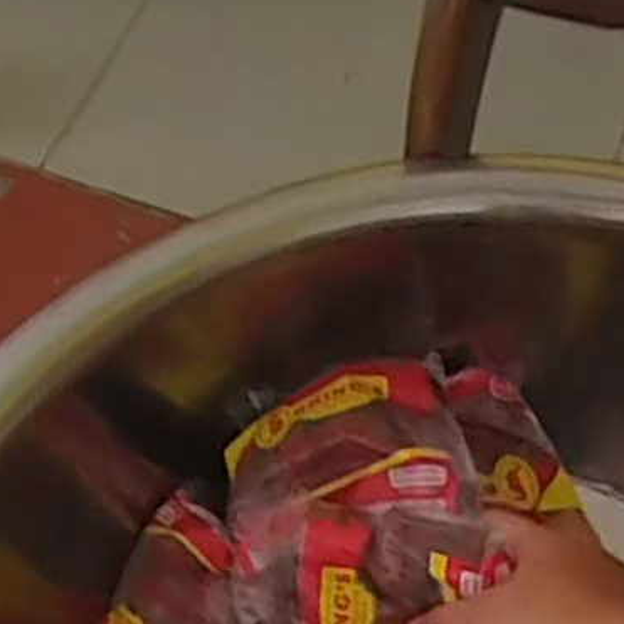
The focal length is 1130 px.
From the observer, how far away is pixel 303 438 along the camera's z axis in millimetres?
568

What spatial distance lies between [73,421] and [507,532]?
24.8 centimetres

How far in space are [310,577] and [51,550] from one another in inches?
6.60

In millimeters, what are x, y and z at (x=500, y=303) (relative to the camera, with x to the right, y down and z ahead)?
(100, -4, 606)

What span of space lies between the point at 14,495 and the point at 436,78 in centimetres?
31.5

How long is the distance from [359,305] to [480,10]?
0.168 meters

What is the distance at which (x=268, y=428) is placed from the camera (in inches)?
22.65

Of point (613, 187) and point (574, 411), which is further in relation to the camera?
point (574, 411)

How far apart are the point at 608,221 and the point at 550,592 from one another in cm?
20.1

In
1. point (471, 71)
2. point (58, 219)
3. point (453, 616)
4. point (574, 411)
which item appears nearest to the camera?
point (453, 616)

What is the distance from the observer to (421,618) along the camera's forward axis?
1.636 feet

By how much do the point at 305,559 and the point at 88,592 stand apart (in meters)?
0.150

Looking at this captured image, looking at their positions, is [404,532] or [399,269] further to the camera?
[399,269]

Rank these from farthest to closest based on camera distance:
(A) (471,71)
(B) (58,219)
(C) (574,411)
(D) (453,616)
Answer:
(B) (58,219) → (C) (574,411) → (A) (471,71) → (D) (453,616)

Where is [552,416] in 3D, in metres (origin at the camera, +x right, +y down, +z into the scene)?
(0.134, 0.059, 0.635)

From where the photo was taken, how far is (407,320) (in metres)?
0.623

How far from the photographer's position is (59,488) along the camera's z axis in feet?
2.012

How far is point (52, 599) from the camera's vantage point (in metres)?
0.613

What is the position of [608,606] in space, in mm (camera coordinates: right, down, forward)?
(115, 115, 437)

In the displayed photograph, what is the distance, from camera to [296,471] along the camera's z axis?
55.7cm

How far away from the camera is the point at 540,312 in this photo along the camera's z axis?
0.604 metres

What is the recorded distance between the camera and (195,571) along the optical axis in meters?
0.550
